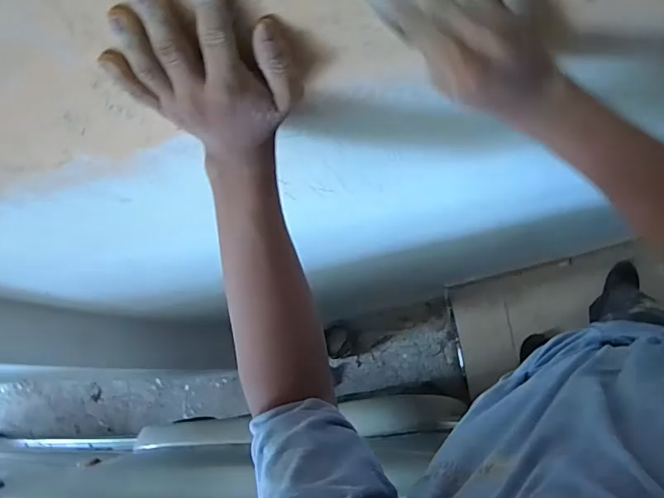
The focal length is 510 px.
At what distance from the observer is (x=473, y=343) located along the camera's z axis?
146.0 centimetres

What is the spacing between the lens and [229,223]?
0.389 metres

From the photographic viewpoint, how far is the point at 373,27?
309 mm

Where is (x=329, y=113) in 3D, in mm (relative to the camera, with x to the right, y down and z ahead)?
(-3, -114, 416)

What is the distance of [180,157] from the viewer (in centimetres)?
44.3

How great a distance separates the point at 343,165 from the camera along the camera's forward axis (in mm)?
526

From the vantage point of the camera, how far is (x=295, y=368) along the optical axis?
0.408m

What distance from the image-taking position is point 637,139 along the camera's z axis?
312 millimetres

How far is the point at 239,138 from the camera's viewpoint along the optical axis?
340 mm

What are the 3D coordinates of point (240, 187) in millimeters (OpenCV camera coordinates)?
(-68, -45, 370)

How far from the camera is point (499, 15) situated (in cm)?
27.7
